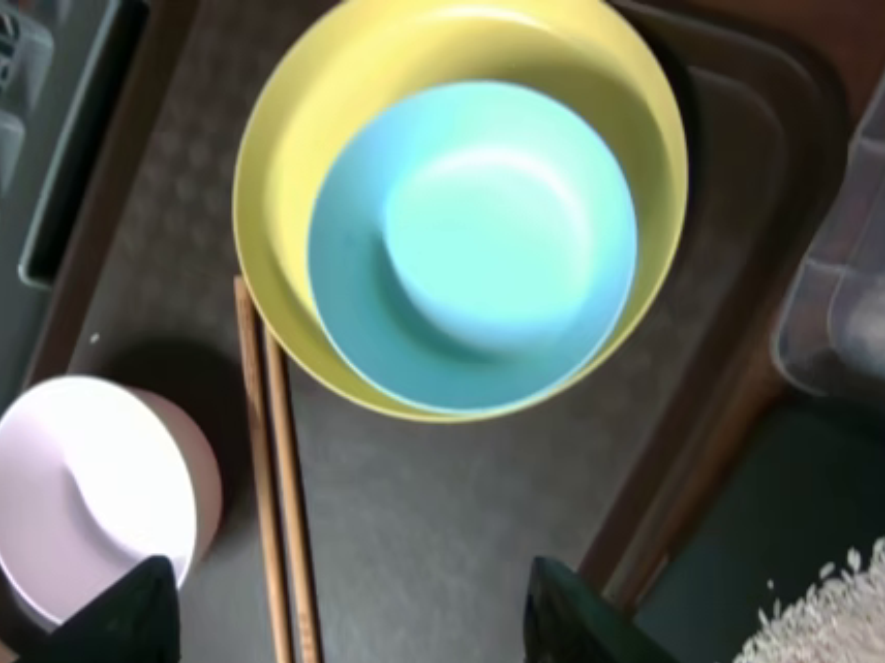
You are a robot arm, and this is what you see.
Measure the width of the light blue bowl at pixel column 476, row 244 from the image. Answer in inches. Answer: About 4.7 in.
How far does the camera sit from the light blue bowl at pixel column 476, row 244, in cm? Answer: I'd say 28.6 cm.
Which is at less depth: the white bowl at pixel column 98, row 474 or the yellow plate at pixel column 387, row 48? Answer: The yellow plate, I think.
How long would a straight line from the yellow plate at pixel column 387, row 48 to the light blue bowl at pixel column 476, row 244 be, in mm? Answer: Straight line: 94 mm.
